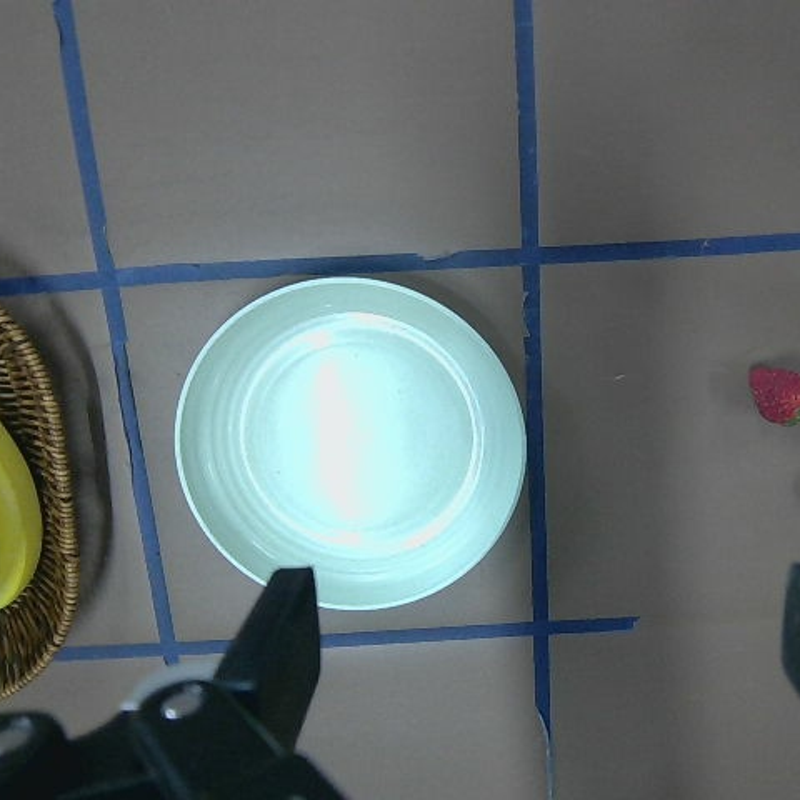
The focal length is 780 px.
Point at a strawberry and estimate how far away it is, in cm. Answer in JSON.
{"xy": [782, 392], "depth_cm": 44.3}
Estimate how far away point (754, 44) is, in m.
0.42
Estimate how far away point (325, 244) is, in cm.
43.7
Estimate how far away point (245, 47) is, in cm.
41.0
